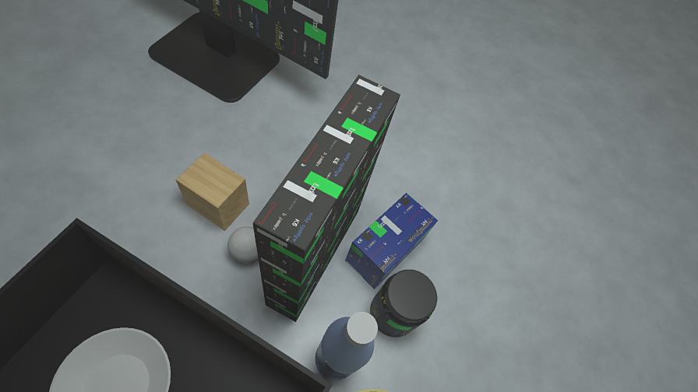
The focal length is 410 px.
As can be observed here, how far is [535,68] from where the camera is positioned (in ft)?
3.147

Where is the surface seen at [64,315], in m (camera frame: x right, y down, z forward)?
(-0.396, 0.166, 0.566)

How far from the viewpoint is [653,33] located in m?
1.097

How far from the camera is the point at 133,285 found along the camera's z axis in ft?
1.962

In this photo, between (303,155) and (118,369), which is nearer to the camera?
(303,155)

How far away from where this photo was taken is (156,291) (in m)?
0.599

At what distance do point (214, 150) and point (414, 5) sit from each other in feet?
2.058

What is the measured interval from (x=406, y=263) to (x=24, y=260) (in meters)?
0.577

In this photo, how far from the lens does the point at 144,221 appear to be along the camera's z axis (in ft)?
2.132

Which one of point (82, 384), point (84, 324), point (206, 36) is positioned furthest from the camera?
point (206, 36)

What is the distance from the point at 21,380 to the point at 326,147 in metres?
0.505

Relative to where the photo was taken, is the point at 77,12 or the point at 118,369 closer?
the point at 118,369

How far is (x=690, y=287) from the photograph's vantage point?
2.407ft

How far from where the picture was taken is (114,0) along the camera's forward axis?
87.3cm

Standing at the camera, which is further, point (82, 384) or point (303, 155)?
point (82, 384)

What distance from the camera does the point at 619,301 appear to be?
70.0 cm

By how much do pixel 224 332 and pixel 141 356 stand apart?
0.360 ft

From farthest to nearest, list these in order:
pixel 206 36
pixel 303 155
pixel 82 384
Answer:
pixel 206 36 > pixel 82 384 > pixel 303 155

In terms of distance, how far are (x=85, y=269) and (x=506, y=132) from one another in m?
0.790

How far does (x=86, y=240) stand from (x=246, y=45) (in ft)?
1.649

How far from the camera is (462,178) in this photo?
0.778m

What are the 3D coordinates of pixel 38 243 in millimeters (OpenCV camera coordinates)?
(-466, 71, 611)

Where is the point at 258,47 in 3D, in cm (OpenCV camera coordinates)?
(-19.0, -31.0, 85.2)
